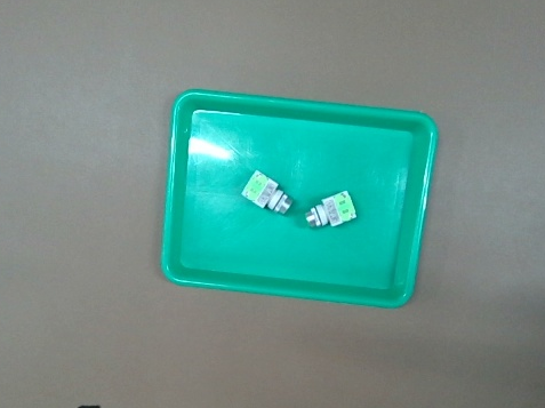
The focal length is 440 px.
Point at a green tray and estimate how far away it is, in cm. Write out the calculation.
Position in the image: (321, 149)
Endpoints: (167, 185), (424, 211)
Size in the image = √((424 - 167)² + (211 - 185)²) = 258 px
Actual size ≈ 33.6 cm
Distance from the camera = focal length × actual size / size in the image = 440 × 33.6 / 258 = 57.3 cm
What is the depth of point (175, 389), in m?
0.646
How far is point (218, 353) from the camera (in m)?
0.635
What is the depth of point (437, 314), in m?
0.617
